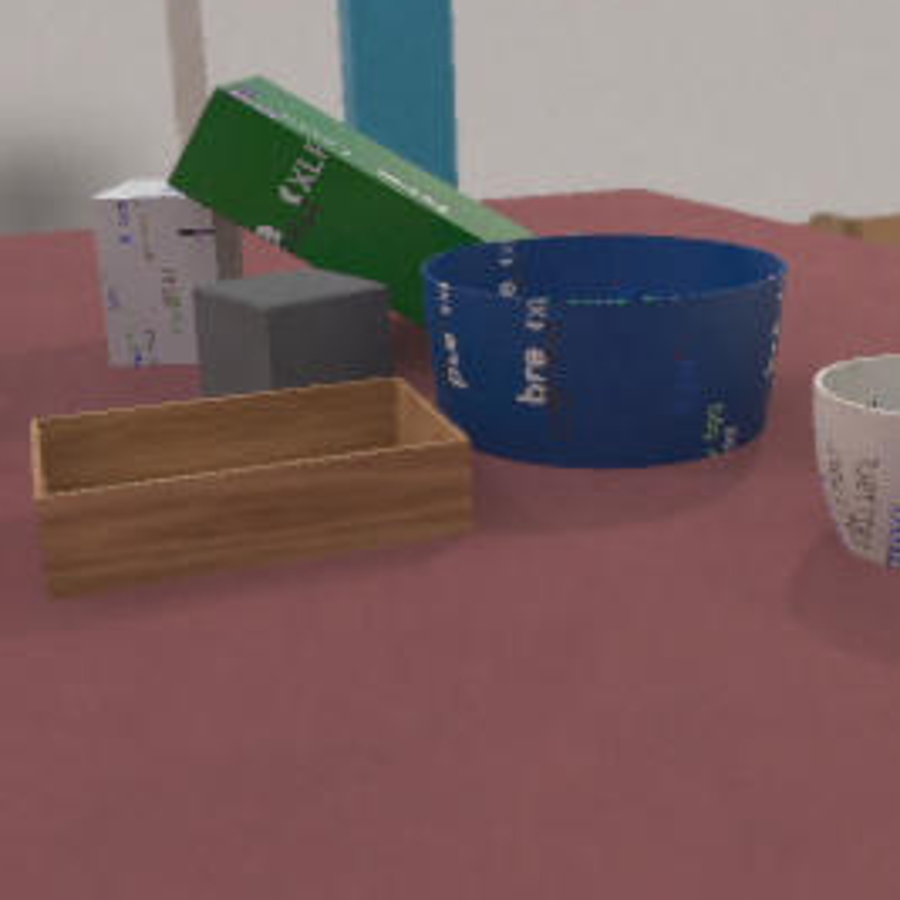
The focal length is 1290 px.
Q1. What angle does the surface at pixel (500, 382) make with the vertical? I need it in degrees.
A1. 5 degrees

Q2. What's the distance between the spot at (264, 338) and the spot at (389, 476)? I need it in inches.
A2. 3.1 inches

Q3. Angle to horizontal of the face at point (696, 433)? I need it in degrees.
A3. 83 degrees

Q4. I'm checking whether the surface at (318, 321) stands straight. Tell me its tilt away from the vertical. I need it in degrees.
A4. 0 degrees

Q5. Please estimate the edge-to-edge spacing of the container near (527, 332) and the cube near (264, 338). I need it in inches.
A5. 0.4 inches

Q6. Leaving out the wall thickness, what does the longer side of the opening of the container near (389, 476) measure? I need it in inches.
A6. 3.4 inches

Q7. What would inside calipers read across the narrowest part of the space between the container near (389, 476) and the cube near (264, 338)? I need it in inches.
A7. 0.7 inches

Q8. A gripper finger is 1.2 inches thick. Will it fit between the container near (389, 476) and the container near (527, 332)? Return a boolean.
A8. false

